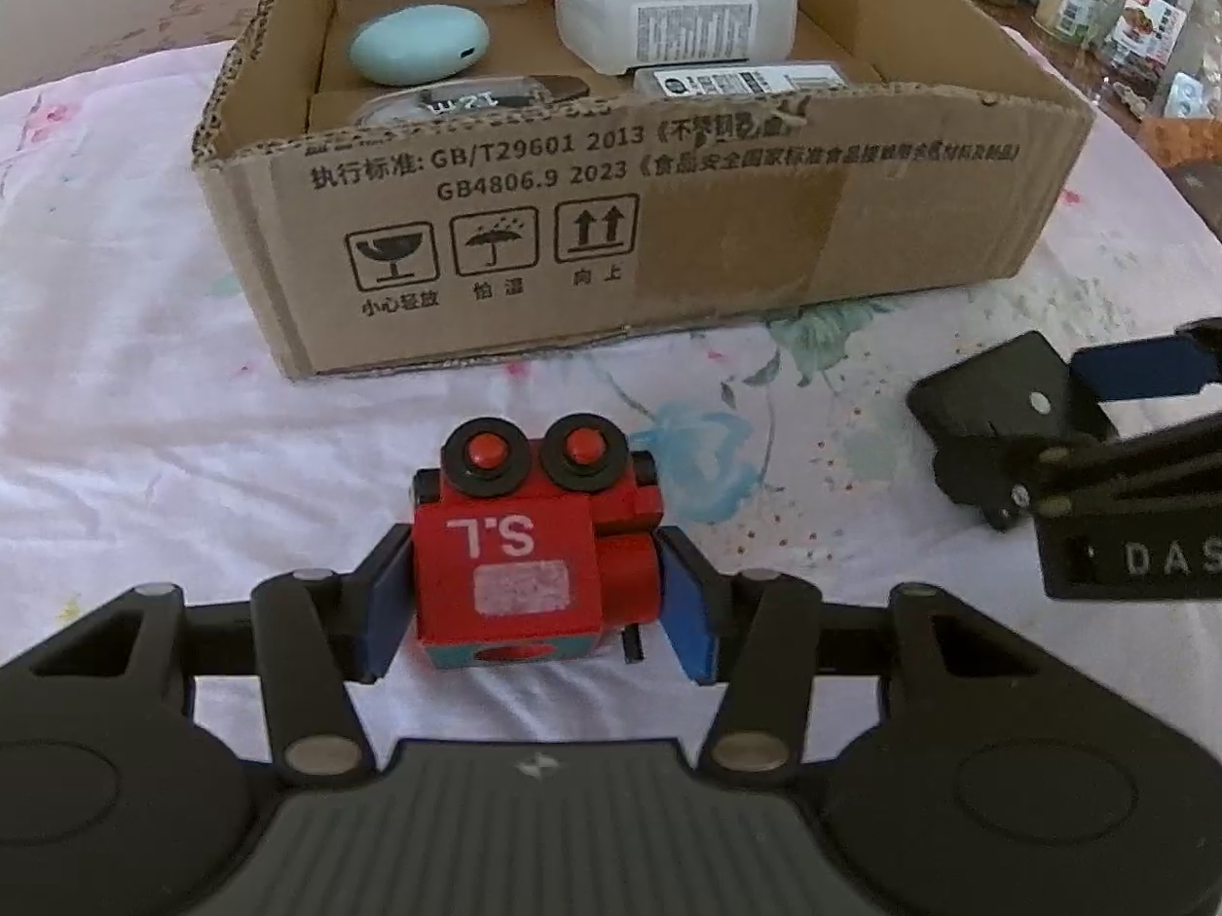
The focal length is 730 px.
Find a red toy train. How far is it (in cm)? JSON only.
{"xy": [532, 539], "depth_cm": 13.4}
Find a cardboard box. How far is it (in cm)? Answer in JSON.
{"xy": [602, 214], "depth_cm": 16.6}
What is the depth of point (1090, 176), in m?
0.279
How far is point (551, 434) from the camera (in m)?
0.145
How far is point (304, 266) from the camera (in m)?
0.161
